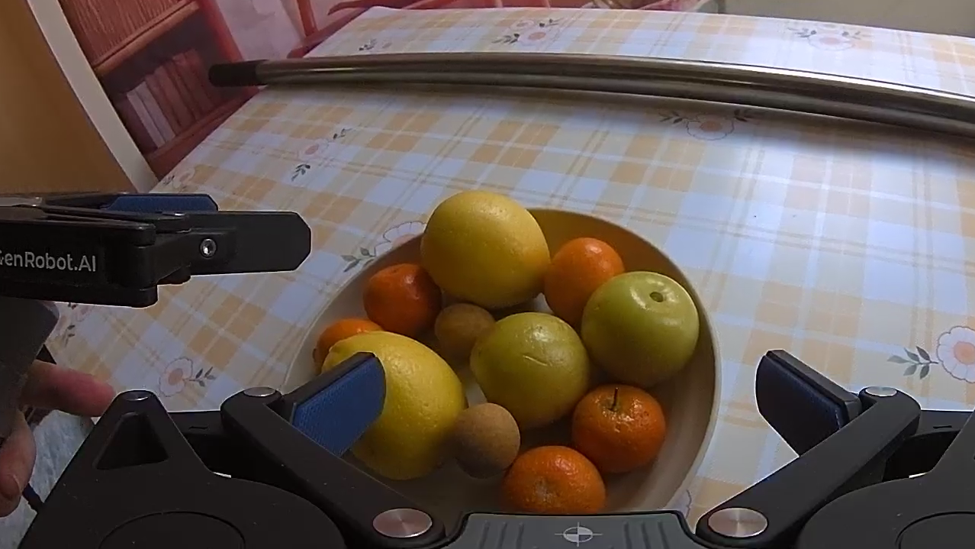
Relative to the beige bowl at x=688, y=400, is steering to the right a move toward or away from it?
toward
Suppose the picture is spun 180°: on which side of the lemon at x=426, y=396 does the green apple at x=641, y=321 land, right or left?
left
To push the green apple closer to the lemon, which way in the camera image should the gripper shove it, right or left?
left
Swinging the camera right or left: which one points it more at the beige bowl at x=688, y=400?
right
